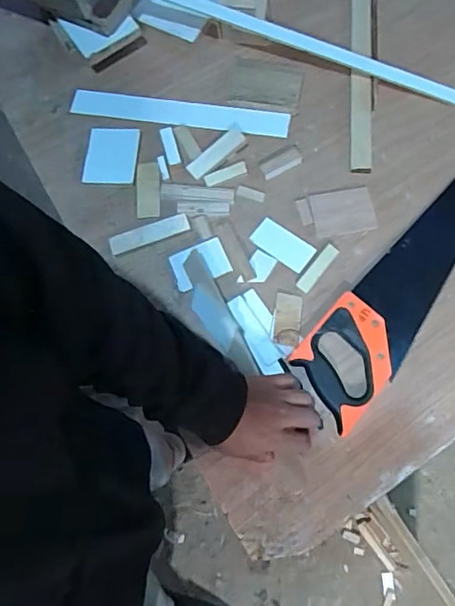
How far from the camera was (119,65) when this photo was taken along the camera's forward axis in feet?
2.744

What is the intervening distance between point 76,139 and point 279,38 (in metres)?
0.353

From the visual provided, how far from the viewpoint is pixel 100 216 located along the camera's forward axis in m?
0.762

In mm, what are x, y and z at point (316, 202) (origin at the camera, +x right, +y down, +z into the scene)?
(131, -150, 719)

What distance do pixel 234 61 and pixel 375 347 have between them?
52.2cm

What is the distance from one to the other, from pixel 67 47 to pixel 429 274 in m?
0.682

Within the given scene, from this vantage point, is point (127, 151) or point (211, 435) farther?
point (127, 151)

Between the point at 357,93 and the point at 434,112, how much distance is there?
126mm

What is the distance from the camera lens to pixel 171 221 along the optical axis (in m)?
0.737

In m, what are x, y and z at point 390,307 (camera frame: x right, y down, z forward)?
(0.223, 0.001, 0.676)

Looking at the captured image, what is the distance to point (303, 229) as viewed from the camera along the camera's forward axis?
0.714 meters

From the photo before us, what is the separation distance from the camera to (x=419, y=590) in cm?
125.3

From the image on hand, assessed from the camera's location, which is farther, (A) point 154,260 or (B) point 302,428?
(A) point 154,260

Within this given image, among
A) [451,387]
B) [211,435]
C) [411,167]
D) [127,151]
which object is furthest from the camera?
[127,151]

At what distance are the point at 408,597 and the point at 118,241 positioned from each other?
3.601 ft

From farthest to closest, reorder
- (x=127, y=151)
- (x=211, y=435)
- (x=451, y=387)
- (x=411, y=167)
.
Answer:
1. (x=127, y=151)
2. (x=411, y=167)
3. (x=451, y=387)
4. (x=211, y=435)

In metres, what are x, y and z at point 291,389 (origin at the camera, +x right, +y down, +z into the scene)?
(0.077, 0.093, 0.596)

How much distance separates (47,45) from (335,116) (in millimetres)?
500

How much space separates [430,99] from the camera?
2.435 ft

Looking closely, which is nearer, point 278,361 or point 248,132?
point 278,361

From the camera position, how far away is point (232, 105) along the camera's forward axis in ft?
2.551

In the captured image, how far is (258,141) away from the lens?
759mm

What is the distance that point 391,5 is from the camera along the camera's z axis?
2.576 ft
